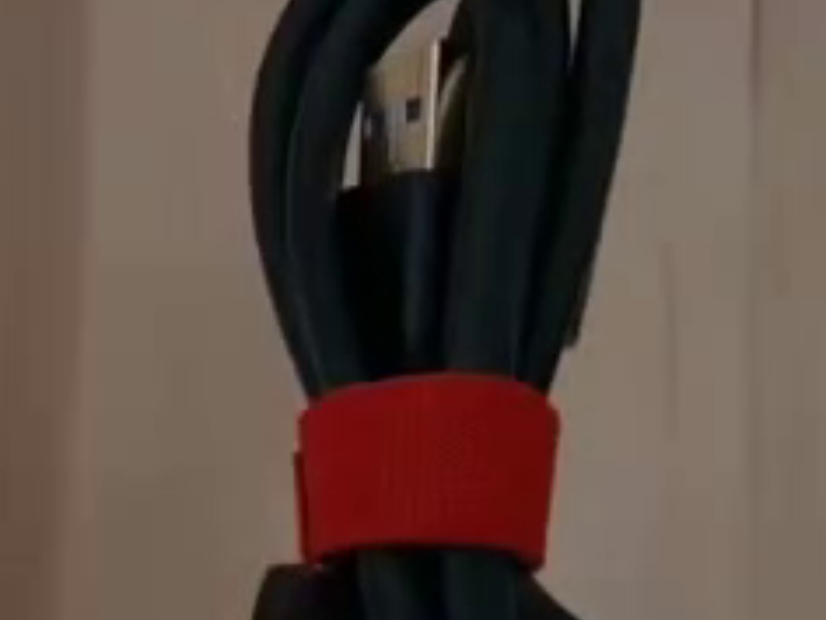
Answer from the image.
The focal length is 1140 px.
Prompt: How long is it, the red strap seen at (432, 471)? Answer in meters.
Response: 0.021 meters.

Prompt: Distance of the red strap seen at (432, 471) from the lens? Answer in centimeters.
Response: 9.0 centimeters.

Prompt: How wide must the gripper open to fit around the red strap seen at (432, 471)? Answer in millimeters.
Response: 14 millimeters.

